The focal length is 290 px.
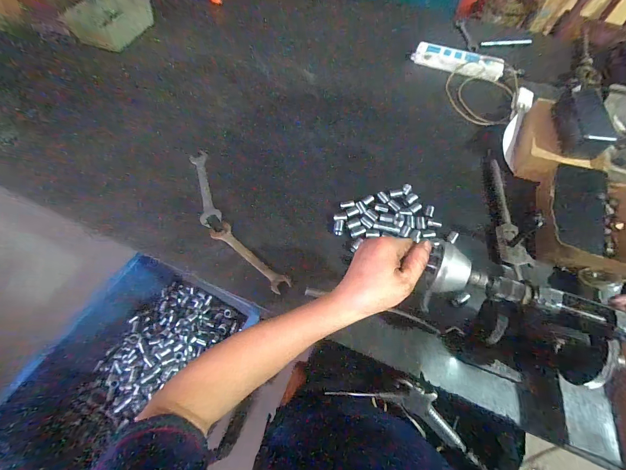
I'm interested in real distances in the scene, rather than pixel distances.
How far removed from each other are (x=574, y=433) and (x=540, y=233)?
0.915ft

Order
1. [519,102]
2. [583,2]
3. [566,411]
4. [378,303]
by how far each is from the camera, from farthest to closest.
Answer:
[583,2], [519,102], [566,411], [378,303]

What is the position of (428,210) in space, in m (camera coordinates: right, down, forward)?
(0.205, -0.045, 0.519)

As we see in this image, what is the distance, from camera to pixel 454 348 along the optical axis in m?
0.42

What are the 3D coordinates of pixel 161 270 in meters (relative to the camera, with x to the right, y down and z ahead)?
(-0.352, 0.082, 0.675)

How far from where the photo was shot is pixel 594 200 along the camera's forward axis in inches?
19.35

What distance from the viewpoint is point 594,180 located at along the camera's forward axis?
48.8cm

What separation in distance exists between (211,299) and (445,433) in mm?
504

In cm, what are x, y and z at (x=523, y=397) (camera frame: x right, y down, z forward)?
(28.3, 21.8, 39.1)

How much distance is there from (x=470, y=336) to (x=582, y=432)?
6.61 inches

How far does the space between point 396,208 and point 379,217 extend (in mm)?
35

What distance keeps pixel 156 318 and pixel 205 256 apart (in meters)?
0.18

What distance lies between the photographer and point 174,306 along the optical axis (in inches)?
25.69

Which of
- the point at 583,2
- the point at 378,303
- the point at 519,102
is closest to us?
the point at 378,303

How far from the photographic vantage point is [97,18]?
40.5 cm

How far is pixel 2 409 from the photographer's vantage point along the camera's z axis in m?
0.45

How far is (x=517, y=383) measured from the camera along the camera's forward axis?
15.58 inches

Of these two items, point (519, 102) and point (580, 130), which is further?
point (519, 102)

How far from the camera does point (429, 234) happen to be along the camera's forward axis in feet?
1.60

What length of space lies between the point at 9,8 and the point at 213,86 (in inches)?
11.54

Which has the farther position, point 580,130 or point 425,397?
point 580,130

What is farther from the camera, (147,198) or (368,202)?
(147,198)

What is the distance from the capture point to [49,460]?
1.670ft
